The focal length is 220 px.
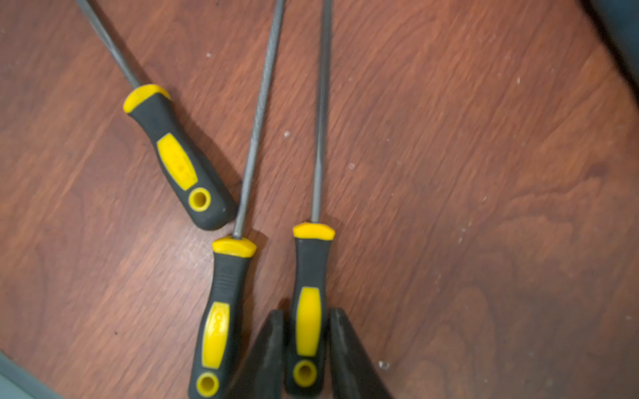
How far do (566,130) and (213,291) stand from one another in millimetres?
169

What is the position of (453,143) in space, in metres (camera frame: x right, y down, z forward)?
(0.064, -0.023, 0.101)

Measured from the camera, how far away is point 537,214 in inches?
4.00

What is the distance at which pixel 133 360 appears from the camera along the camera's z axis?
0.311 feet

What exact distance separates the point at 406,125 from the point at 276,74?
6.2 centimetres

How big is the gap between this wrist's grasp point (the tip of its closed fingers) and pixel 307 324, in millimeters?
12

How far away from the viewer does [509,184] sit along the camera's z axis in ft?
0.333

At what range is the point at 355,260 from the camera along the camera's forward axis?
0.098 metres

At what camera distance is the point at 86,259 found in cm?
9.6

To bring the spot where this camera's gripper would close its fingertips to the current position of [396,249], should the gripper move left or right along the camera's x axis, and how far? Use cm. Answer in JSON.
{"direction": "right", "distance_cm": 3.7}

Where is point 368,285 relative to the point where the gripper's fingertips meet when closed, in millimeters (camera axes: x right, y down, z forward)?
(24, -15, 3)

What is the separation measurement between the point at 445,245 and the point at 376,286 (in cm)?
3.5

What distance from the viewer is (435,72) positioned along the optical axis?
0.335 ft

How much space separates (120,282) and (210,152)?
0.211ft

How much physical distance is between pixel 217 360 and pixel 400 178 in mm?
101

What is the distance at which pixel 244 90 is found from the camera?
9.9 cm

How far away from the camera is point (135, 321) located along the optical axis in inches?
3.75

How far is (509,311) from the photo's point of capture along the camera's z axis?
100 millimetres

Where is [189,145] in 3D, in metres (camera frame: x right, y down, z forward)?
(-0.049, -0.019, 0.090)

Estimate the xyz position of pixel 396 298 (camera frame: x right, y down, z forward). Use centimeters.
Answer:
(3.7, 4.1, 9.8)

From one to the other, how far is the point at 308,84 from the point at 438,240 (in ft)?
0.287

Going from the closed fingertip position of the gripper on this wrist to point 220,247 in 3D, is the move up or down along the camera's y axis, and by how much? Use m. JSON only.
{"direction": "up", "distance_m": 0.032}
